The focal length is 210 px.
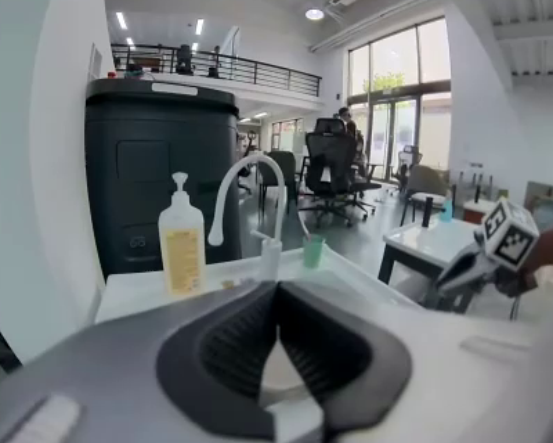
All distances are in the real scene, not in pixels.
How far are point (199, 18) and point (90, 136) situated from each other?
6228 mm

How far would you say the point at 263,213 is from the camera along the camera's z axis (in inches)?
116.30

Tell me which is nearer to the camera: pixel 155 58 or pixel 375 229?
pixel 375 229

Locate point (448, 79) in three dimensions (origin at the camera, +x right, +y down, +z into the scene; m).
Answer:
(3.940, -2.946, 3.179)

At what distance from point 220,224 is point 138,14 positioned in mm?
6519

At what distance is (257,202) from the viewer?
10.950 ft

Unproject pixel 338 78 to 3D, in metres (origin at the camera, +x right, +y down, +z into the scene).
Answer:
(2.050, -4.532, 5.550)

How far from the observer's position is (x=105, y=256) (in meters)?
0.566

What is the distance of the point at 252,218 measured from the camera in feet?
9.223

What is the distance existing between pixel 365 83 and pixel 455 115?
2.943 meters

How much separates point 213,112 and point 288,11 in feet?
23.623

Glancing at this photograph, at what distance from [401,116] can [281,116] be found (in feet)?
12.578

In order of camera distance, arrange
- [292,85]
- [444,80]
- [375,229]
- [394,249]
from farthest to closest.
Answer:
[292,85] → [444,80] → [375,229] → [394,249]

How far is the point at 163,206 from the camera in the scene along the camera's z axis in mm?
621

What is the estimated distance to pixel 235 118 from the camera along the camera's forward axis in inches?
28.95

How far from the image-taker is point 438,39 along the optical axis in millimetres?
2945

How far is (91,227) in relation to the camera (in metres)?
0.467

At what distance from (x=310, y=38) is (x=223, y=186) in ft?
25.270

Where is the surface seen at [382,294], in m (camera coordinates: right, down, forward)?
(0.297, 0.214, 0.563)

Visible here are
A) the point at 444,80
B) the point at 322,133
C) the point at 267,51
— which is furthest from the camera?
the point at 267,51

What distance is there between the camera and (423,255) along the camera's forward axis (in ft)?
2.652

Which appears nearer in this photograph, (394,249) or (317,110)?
(394,249)

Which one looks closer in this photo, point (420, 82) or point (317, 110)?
point (420, 82)
